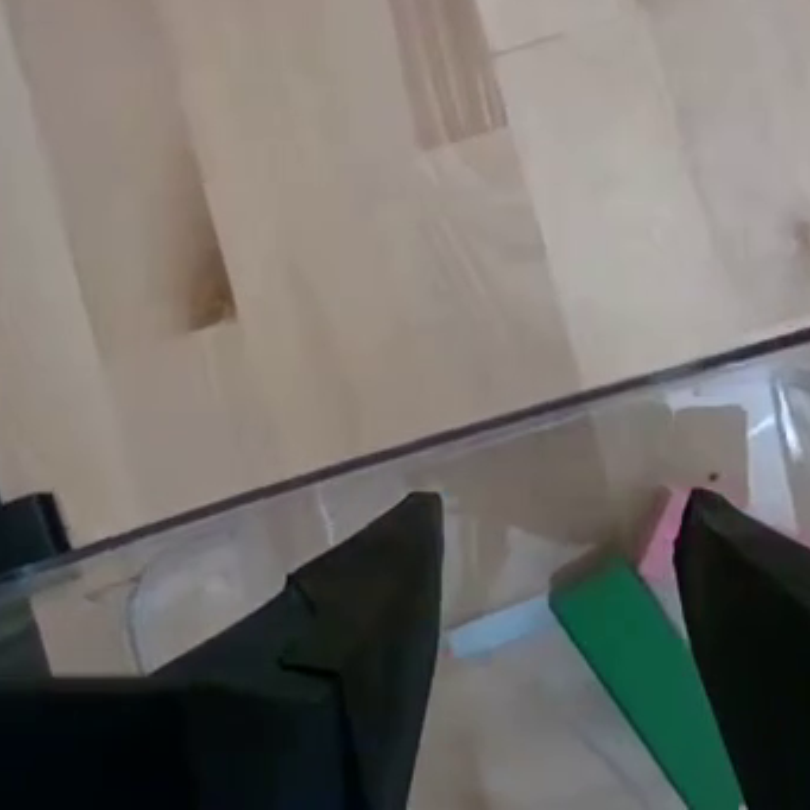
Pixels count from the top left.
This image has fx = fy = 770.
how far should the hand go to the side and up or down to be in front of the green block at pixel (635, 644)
right by 3.0 centimetres, down by 9.0 centimetres
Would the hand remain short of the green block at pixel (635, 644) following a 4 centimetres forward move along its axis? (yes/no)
yes
